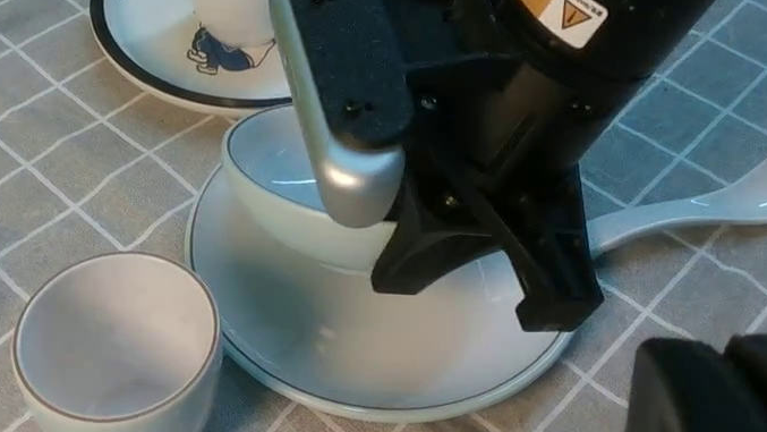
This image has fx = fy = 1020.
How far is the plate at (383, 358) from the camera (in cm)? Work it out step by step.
Physical span ≈ 15.7 cm
Edge pixels: (190, 266), (543, 371)
Apparent span = √((543 − 190)² + (371 − 266)²) = 368 px
Distance from the camera = focal length × physical span ÷ apparent span = 1020 × 15.7 ÷ 368 = 43.5 cm
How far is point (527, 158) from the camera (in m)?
0.32
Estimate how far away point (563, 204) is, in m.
0.34
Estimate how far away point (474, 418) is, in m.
0.43
